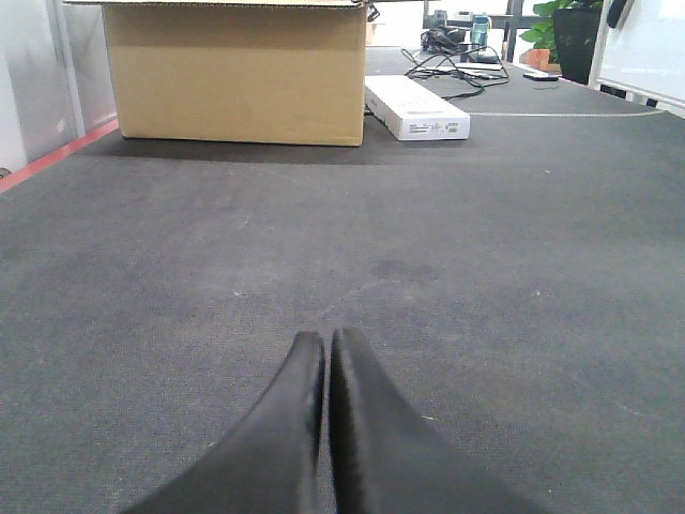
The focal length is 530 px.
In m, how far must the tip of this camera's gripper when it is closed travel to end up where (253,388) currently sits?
0.268

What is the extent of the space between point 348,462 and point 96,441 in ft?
0.962

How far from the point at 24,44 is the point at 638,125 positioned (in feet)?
4.033

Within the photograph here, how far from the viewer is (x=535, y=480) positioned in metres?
0.304

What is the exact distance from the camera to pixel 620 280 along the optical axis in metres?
0.523

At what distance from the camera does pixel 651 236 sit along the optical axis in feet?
2.050

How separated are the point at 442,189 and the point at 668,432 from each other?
0.480 m

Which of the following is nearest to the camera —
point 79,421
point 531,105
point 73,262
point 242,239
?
point 79,421

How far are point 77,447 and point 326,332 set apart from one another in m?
0.193

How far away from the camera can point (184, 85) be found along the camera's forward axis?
956 millimetres

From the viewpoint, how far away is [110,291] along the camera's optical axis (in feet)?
1.610

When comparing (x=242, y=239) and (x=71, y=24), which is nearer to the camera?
(x=242, y=239)

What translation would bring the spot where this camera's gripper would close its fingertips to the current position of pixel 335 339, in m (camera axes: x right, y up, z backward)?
(0.001, 0.008, 0.011)

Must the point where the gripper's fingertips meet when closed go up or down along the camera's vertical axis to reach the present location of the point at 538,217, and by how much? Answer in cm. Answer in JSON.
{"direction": "up", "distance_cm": 5.1}

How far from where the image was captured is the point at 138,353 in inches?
15.97

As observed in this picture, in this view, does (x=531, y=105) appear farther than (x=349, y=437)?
Yes

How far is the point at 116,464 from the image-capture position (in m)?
0.310

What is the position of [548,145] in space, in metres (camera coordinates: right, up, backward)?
(0.417, 0.171, -1.024)

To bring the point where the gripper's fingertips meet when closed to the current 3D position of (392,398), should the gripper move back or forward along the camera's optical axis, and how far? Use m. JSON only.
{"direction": "back", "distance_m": 0.032}

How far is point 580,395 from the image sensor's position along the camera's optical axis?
36.8 centimetres

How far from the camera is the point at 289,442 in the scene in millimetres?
73

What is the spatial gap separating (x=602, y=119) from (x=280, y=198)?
2.949 ft

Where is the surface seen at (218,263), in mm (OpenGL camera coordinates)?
(-116, -31, -546)

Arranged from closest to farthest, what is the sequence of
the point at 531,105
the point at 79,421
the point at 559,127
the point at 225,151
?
1. the point at 79,421
2. the point at 225,151
3. the point at 559,127
4. the point at 531,105

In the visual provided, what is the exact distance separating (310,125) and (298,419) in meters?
0.927

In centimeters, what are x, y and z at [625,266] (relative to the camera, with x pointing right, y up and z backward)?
(30.3, -3.3, -55.1)

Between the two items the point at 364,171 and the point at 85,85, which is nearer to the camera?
the point at 364,171
